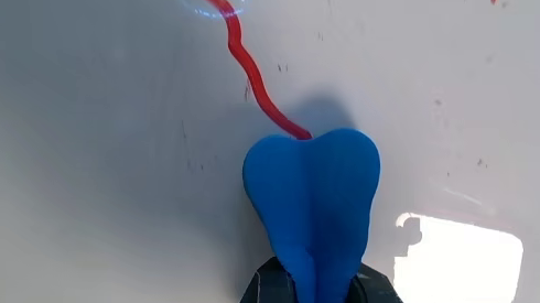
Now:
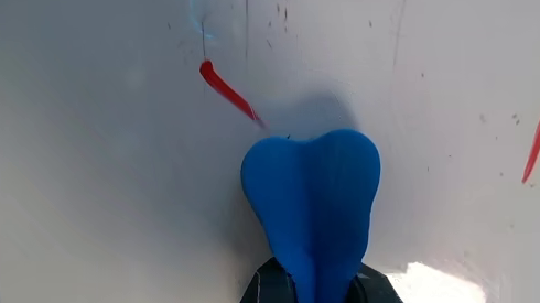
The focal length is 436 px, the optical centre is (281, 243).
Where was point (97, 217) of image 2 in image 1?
[36, 120]
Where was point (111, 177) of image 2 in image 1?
[42, 71]
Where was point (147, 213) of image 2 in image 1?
[86, 107]
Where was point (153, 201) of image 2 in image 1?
[90, 91]
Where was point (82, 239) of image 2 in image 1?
[26, 148]
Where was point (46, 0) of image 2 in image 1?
out of view
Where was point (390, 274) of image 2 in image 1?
hidden
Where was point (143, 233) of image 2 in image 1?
[88, 131]
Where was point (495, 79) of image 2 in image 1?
out of view
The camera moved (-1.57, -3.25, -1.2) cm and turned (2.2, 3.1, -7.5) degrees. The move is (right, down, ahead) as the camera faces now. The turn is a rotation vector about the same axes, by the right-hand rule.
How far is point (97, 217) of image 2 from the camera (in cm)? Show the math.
Match in image 1: (36, 120)
Lens distortion: small
With the camera's turn undone = (36, 120) rotated by (-2.2, -3.1, 7.5) degrees = (25, 101)
Disparity in y = 101 - 217 = -116 px
Pixels from centre = 101 - 243 = -142 px
Depth = (focal length * move down - pixels from centre * move ahead) / disparity = (436 * (-3.25) - (-142) * (-1.2)) / (-116) = (-1417 - 170.4) / (-116) = -1587.4 / (-116) = 13.7 cm
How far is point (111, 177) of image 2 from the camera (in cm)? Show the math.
Match in image 1: (42, 71)
Lens distortion: small
With the camera's turn undone = (42, 71) rotated by (-2.2, -3.1, 7.5) degrees = (39, 54)
Disparity in y = 54 - 177 = -123 px
Pixels from centre = 54 - 243 = -189 px
Depth = (focal length * move down - pixels from centre * move ahead) / disparity = (436 * (-3.25) - (-189) * (-1.2)) / (-123) = (-1417 - 226.8) / (-123) = -1643.8 / (-123) = 13.4 cm
